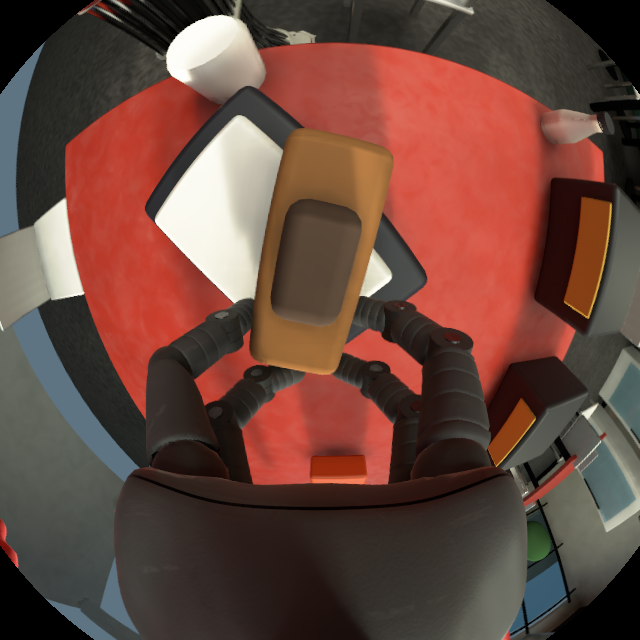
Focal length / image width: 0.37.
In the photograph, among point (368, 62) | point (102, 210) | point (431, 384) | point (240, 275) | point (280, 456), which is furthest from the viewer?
point (280, 456)

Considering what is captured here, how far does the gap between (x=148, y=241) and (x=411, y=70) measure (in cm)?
43.3

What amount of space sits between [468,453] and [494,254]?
13.58 inches

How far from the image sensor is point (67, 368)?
1.530 metres

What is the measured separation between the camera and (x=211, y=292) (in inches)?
12.19

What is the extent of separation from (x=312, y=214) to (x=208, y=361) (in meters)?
0.069

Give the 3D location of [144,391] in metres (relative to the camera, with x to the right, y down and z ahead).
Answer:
(-0.406, 0.165, 0.423)

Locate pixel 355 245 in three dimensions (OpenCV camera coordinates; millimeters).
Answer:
(13, -28, 84)

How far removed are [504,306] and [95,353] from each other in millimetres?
2499

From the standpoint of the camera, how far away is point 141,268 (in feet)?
0.956

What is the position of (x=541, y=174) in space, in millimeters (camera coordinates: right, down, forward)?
(344, -226, 198)

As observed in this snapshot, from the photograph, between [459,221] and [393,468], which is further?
[459,221]

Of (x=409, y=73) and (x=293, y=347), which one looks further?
(x=409, y=73)

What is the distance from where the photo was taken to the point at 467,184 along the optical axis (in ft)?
0.750

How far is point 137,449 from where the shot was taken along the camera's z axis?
6.949 feet

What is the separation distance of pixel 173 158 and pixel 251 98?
0.629 feet

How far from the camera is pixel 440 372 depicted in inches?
2.44

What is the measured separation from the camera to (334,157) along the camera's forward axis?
0.265 ft

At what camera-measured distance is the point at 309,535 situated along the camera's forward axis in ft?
0.069

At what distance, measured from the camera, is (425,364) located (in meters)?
0.076

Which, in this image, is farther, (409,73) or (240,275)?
(409,73)

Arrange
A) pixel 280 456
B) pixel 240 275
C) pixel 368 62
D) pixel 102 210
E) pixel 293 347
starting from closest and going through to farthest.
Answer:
pixel 293 347 < pixel 240 275 < pixel 368 62 < pixel 102 210 < pixel 280 456

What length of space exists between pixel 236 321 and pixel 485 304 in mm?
360
